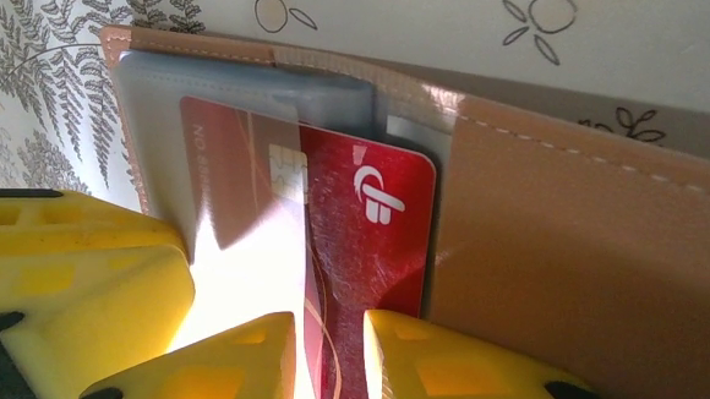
Aligning the claw with the card holder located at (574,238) in the gripper's own frame takes 1.2 inches to the right and 1.4 inches up.
